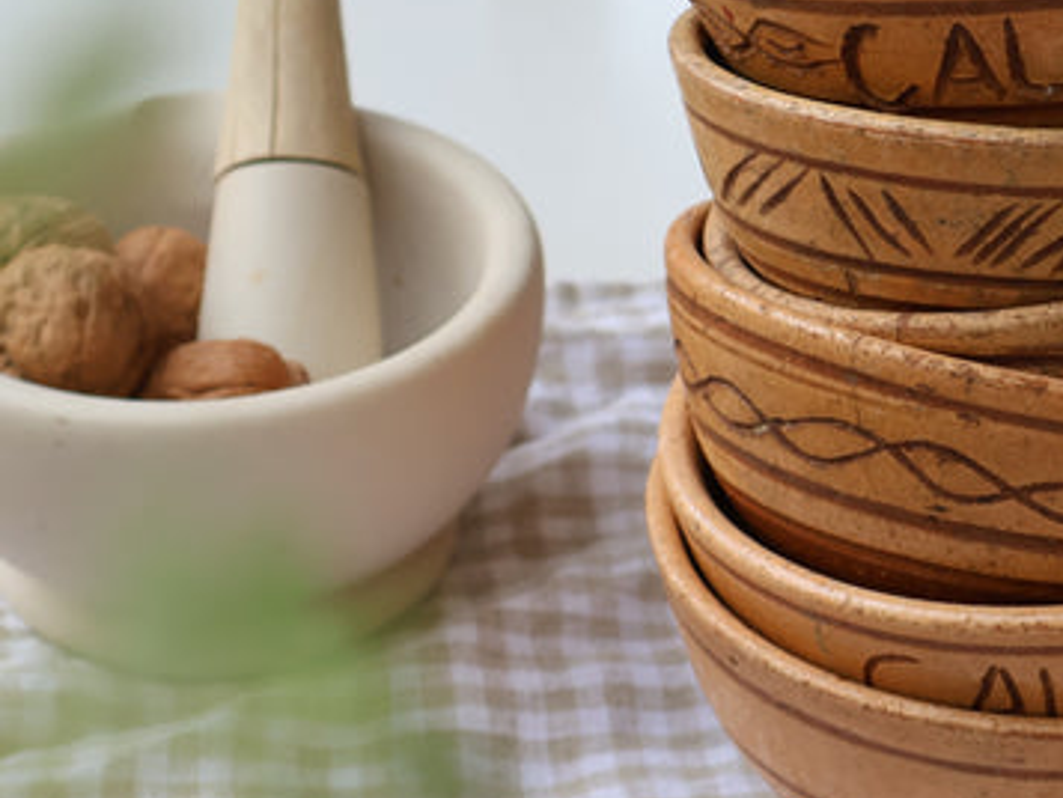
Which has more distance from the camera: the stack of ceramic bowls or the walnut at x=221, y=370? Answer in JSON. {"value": "walnut"}
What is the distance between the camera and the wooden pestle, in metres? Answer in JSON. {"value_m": 0.714}
